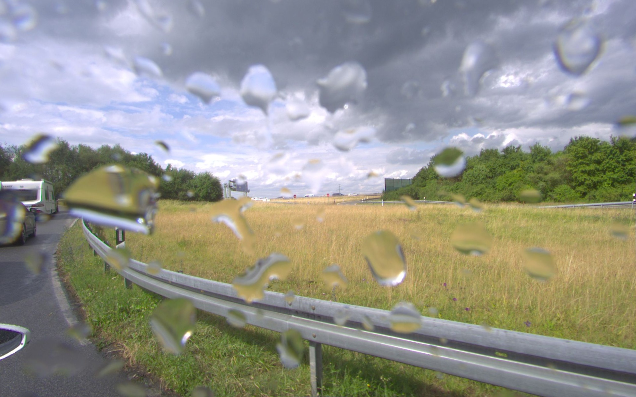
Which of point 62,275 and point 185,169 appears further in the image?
point 185,169

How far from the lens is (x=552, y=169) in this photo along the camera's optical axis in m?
46.0

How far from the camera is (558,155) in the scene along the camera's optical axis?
50.5 metres

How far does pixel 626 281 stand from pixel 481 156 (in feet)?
229

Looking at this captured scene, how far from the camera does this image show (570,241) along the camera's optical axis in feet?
50.9

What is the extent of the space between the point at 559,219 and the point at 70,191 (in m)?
70.4

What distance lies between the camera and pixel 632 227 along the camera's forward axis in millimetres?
18589

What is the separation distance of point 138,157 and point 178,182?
29.9 ft

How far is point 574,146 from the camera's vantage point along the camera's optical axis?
49.9 m

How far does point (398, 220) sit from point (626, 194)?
113 ft

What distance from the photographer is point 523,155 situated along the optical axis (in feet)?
179

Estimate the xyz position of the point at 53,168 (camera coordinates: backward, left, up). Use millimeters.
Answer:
(-58754, 47792, 6230)

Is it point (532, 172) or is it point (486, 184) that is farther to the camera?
point (486, 184)

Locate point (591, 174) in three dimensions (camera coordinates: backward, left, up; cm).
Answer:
(-4229, -3547, 376)

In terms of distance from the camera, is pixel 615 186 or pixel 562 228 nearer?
pixel 562 228

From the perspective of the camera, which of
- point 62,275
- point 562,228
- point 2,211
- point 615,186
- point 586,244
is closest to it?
point 62,275

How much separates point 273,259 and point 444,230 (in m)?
14.1

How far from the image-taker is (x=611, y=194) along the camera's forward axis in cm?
3913

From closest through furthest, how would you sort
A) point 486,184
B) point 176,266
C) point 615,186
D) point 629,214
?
point 176,266
point 629,214
point 615,186
point 486,184

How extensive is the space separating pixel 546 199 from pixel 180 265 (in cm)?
5343

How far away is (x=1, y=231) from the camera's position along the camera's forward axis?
10552mm

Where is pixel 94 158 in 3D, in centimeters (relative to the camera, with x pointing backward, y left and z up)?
(-6361, 4379, 867)

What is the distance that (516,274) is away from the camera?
26.6ft
